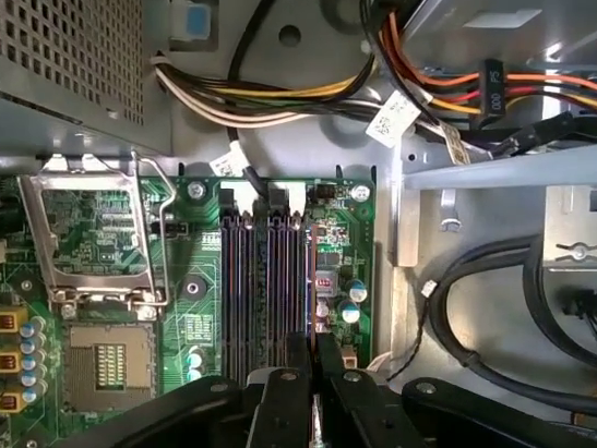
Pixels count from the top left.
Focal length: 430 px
lens-to-processor socket distance:
18.7 cm.
range to the surface at x=71, y=21:
10.0 cm.
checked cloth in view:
No.
